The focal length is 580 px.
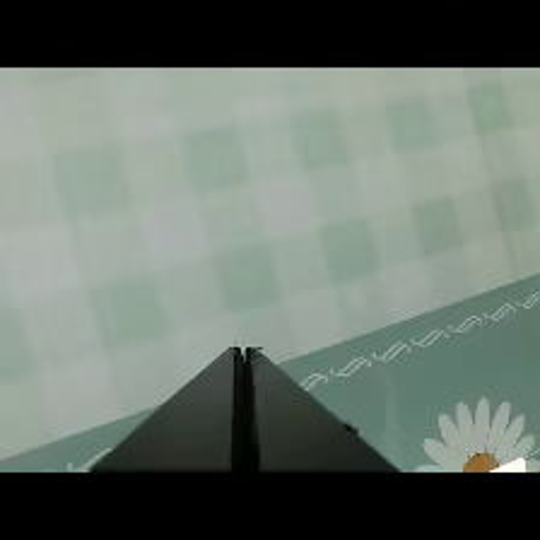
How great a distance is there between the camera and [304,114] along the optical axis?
390mm

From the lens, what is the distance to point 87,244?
0.331 meters

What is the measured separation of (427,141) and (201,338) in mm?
226

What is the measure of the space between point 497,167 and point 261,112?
0.203m

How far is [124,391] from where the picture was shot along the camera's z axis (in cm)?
33.5

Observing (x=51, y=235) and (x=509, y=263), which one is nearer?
(x=51, y=235)

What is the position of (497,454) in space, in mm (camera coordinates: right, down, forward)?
(186, 133, 438)

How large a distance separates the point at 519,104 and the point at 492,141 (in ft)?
0.142

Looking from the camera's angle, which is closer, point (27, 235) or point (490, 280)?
point (27, 235)

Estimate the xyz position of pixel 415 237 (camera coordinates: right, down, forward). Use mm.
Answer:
(120, -31, 422)

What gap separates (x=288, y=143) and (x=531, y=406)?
0.924 ft

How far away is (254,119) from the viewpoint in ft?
1.230

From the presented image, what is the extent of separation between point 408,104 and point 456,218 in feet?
0.301

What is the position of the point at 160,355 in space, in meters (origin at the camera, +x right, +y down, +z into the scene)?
(-0.054, 0.045, 0.344)

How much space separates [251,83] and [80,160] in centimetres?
12.2

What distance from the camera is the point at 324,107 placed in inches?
15.58

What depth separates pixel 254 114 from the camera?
1.230 feet

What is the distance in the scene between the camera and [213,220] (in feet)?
1.187

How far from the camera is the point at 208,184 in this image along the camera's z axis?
0.362 meters

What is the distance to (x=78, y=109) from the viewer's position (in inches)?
13.08
